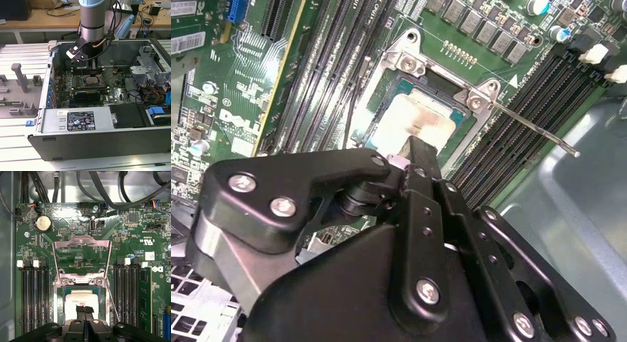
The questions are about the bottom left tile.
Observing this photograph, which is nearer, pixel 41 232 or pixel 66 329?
pixel 66 329

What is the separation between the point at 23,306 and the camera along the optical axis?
18.5 cm

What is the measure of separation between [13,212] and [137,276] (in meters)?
0.188

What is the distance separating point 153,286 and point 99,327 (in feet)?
0.430

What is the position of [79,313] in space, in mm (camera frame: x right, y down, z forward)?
(-5, 55, 135)

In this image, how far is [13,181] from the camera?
18.8 cm

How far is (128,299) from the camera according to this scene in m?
0.195

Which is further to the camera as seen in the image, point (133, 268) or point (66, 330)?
point (133, 268)

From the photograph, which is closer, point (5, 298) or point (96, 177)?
point (96, 177)

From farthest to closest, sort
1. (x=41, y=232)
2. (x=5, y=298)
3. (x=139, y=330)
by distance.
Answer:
1. (x=41, y=232)
2. (x=5, y=298)
3. (x=139, y=330)

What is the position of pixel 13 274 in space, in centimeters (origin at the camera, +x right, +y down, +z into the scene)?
(-9.7, 2.4, 18.3)

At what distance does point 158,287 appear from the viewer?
0.655 feet

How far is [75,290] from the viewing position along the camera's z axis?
0.186m

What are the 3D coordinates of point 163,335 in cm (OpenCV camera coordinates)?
(10.7, 10.8, 19.7)

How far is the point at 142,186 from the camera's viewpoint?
0.217 metres

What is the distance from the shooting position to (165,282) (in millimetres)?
200

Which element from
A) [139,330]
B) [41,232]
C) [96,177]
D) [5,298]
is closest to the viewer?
[139,330]

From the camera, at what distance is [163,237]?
0.202 m

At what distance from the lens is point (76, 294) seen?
0.599ft

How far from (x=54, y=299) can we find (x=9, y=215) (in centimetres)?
12.6

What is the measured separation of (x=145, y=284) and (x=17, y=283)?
0.166 m

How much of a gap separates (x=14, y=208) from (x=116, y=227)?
139mm

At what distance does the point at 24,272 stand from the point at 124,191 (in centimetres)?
17.9
